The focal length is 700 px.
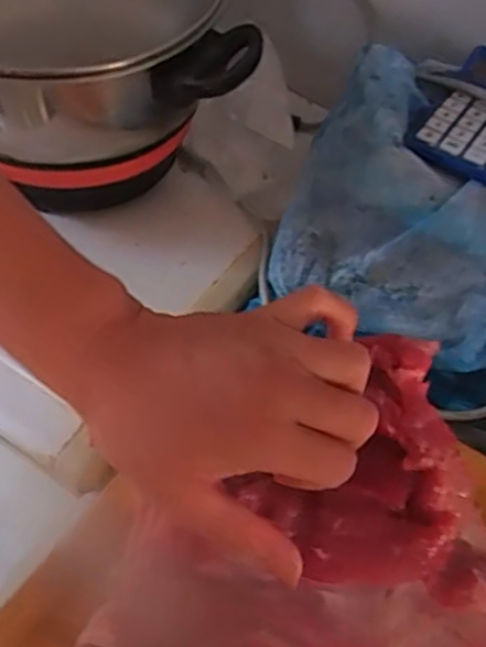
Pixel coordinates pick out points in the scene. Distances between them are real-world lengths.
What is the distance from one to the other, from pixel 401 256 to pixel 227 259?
0.181 metres

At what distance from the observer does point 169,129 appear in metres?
0.642

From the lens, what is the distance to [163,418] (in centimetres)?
31.6

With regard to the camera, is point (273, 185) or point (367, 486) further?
point (273, 185)

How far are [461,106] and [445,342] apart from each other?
0.694 feet

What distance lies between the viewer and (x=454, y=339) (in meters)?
0.575

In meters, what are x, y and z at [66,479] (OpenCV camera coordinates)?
(-0.146, 0.130, 0.575)

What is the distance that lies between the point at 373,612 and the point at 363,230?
32.5 cm

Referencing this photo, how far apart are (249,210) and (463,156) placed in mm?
227

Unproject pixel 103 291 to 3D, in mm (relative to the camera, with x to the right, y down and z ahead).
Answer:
(-66, -15, 336)

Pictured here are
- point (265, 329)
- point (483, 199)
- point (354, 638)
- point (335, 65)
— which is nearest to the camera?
point (265, 329)

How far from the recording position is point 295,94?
872 mm

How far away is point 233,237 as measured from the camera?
71.3 cm

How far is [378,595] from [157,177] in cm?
53.6

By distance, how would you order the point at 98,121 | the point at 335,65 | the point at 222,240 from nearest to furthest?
the point at 98,121, the point at 222,240, the point at 335,65

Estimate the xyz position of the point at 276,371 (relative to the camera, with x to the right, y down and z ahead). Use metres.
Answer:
(0.016, 0.024, 0.336)

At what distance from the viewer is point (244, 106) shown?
74.1 centimetres

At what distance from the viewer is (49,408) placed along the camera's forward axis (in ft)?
1.916

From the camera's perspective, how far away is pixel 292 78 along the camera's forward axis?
85.8cm

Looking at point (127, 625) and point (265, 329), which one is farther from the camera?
point (127, 625)

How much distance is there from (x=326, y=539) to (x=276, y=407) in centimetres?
8.6

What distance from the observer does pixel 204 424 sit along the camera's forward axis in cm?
31.8

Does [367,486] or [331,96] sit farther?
[331,96]
